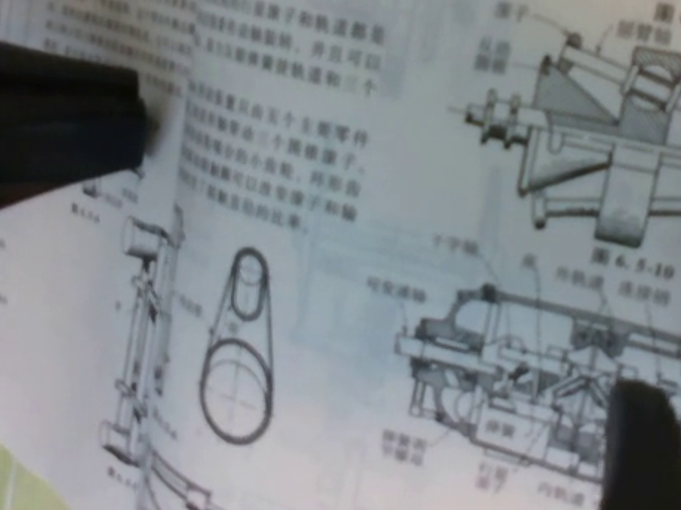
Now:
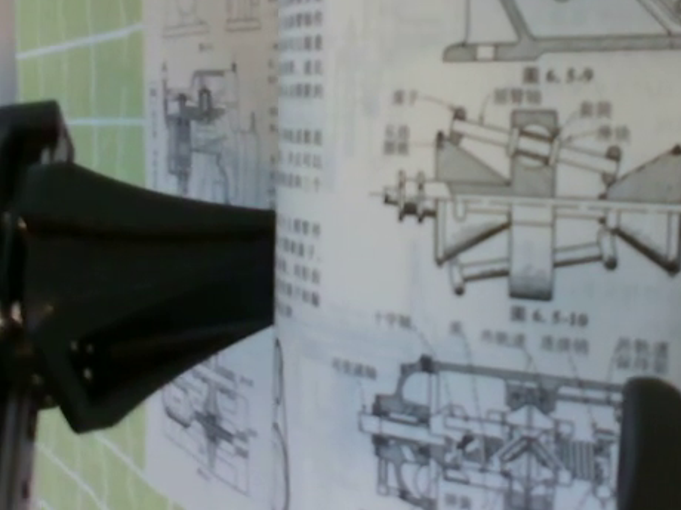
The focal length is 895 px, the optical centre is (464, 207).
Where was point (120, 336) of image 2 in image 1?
out of view
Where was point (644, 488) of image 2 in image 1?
on the gripper
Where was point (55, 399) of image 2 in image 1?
out of view
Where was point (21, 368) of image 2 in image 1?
out of view
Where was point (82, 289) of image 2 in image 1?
out of view
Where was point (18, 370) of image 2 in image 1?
out of view
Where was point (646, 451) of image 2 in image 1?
on the gripper
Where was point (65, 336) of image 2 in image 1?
out of view
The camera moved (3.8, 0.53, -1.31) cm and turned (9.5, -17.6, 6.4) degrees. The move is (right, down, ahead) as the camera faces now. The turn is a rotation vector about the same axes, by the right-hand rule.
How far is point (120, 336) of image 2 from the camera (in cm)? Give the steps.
In image 1: out of view, so can't triangulate
Estimated depth ≈ 23.7 cm
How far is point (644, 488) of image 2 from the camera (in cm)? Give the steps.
In image 1: it moves with the camera, so can't triangulate
Estimated depth ≈ 8.9 cm
